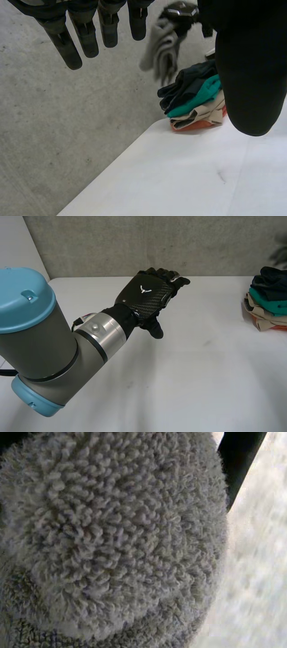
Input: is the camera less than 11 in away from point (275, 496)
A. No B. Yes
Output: A
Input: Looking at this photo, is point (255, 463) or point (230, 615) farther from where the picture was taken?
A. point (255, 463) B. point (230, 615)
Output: A
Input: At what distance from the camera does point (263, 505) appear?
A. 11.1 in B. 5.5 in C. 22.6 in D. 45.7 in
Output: C
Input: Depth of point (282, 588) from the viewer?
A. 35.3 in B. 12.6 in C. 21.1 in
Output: C
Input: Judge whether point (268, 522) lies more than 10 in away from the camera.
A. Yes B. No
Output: A
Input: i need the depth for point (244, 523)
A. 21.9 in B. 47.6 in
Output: A
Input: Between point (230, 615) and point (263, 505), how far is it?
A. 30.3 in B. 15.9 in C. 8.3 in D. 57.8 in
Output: C
